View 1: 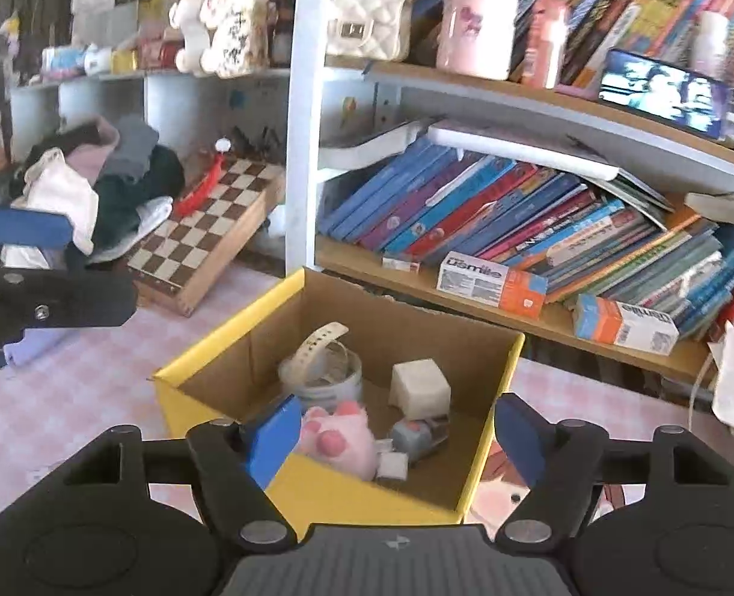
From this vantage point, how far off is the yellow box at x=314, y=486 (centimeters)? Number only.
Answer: 26.8
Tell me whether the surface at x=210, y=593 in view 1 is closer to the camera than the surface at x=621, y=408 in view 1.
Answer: Yes.
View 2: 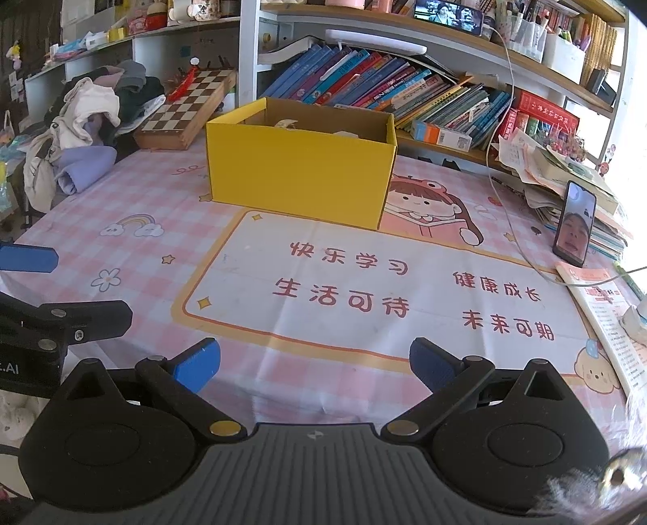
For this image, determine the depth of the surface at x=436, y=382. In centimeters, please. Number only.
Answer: 10.3
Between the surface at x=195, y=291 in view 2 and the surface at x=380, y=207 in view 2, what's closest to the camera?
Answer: surface at x=195, y=291 in view 2
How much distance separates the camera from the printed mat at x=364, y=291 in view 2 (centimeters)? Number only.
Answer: 30.4
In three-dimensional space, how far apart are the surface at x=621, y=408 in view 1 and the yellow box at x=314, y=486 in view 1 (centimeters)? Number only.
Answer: 40.4
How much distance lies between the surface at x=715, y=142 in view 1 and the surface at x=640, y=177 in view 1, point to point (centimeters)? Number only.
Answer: 24.6
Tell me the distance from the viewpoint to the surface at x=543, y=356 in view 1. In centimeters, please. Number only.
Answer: 58.5
